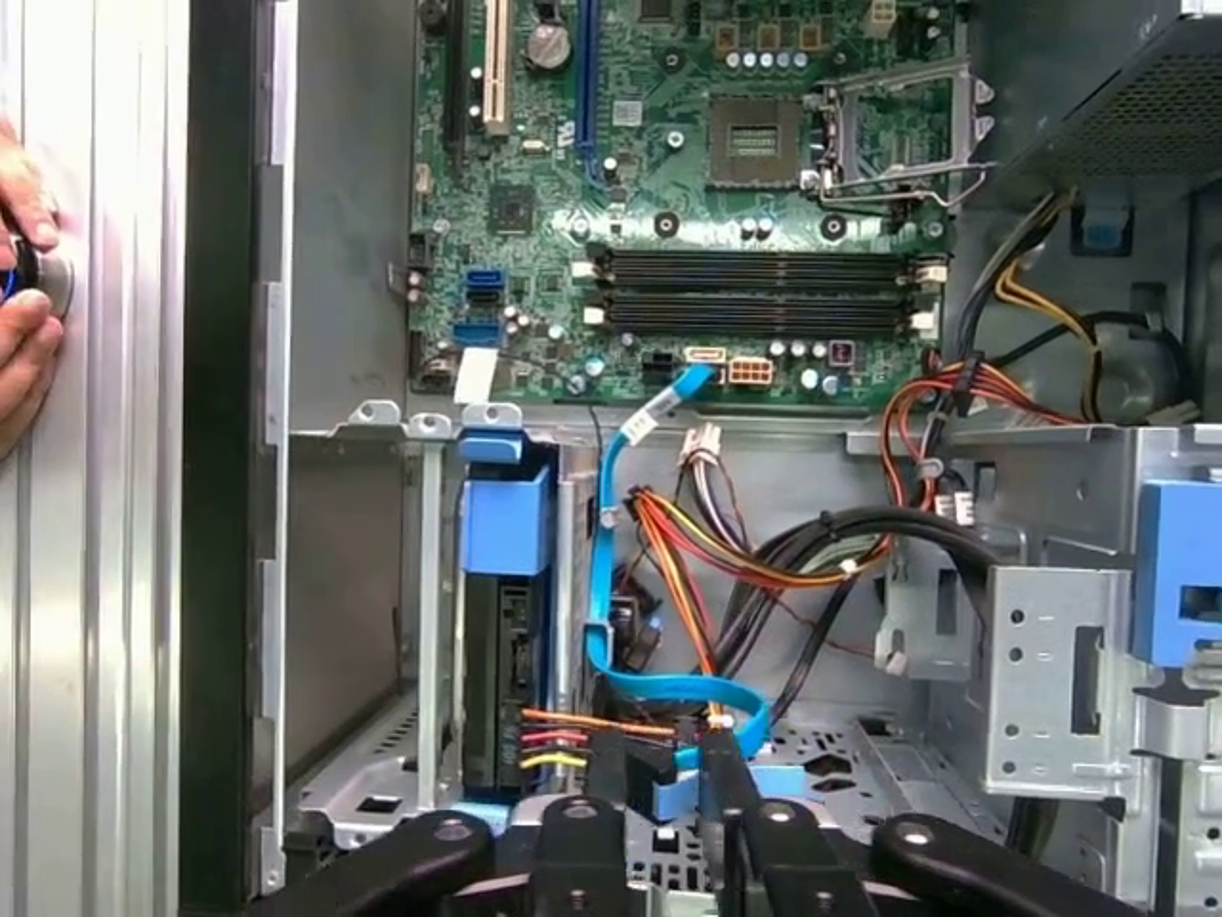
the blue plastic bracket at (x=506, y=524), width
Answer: 1.0 in wide.
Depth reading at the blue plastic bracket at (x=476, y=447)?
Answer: Looks like 8.2 in.
